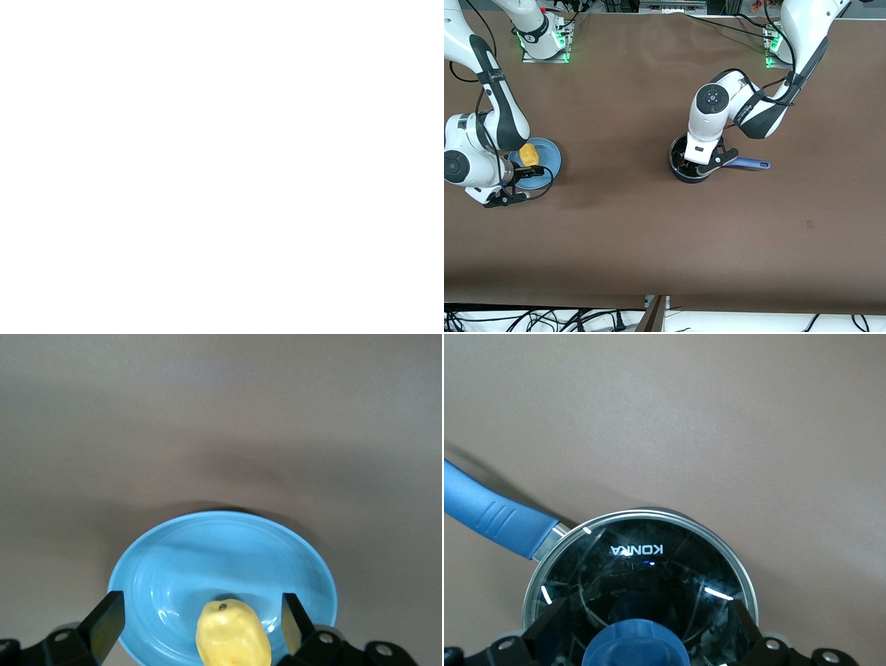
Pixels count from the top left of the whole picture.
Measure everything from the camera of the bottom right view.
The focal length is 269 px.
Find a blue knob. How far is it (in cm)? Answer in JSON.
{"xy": [635, 645], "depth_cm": 14.8}
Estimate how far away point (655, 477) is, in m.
0.272
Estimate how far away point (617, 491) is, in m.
0.274
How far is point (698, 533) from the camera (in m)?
0.187
